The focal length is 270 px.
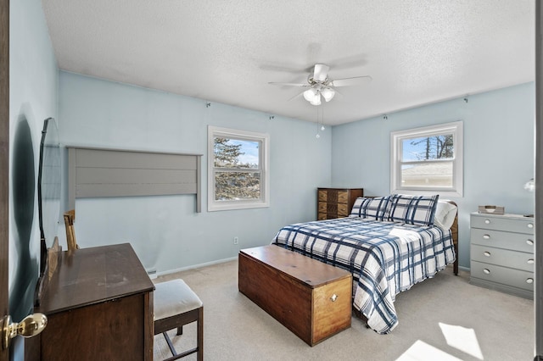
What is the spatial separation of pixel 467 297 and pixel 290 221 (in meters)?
2.75

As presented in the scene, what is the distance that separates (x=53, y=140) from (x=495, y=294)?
4.30 meters

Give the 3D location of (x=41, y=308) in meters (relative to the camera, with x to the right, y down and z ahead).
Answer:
(-0.88, 0.49, 1.02)

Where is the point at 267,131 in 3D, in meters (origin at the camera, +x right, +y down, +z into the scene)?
(-0.07, -0.84, 4.61)

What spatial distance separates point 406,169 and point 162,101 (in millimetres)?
3854

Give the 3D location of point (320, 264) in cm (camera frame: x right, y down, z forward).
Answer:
(45, 78, 250)

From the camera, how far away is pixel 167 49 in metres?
2.45

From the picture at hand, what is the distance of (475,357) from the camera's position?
1.92m

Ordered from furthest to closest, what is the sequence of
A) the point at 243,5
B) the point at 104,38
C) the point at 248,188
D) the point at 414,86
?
the point at 248,188 > the point at 414,86 > the point at 104,38 > the point at 243,5

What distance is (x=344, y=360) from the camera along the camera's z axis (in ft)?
6.20

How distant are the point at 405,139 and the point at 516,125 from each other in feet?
4.57

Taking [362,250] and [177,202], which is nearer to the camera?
[362,250]

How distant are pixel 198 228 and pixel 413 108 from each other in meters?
3.78

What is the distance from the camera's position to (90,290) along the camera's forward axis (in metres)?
1.20

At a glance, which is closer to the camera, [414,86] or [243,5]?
[243,5]

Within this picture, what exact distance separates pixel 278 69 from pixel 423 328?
2.75m

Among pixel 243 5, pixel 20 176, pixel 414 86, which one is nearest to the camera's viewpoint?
pixel 20 176

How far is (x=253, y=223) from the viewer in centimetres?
444

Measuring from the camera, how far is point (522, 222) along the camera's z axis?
9.53 ft

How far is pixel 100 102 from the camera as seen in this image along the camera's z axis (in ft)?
10.3

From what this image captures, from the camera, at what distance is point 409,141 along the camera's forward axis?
14.4 feet

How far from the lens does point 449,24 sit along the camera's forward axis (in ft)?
6.61

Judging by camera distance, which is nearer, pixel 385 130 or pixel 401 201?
pixel 401 201
